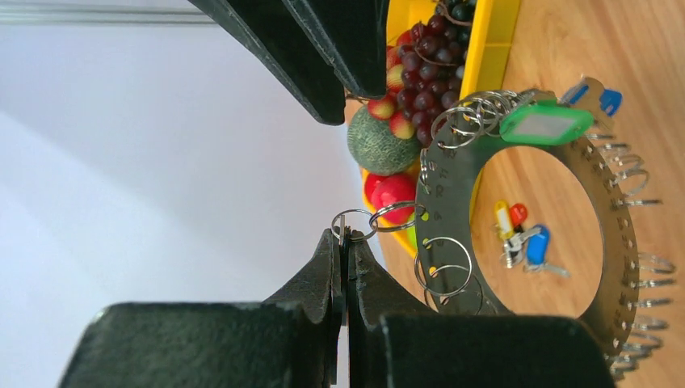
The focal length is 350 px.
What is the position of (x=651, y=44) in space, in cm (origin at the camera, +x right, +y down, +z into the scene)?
(23.3, -11.8, 26.6)

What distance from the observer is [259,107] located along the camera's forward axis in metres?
0.838

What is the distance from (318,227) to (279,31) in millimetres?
668

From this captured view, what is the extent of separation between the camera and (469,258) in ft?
0.455

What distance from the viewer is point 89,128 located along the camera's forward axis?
0.707 m

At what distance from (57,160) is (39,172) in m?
0.036

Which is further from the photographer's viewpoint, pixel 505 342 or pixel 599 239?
pixel 599 239

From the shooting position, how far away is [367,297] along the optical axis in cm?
8.3

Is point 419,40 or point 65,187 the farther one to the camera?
point 65,187

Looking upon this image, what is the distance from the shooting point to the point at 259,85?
33.65 inches

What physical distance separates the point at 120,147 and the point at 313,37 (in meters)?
0.755

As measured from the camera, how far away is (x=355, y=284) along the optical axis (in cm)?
9.1

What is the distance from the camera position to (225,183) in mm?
761

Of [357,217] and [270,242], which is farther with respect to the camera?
[357,217]

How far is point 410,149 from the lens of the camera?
51.1 centimetres

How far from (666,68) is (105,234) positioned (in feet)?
2.721

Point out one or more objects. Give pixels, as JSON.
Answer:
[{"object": "keyring", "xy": [425, 167]}, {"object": "small split ring", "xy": [353, 225]}]

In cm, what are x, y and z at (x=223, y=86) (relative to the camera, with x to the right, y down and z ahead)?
(-29.8, -26.4, 82.6)
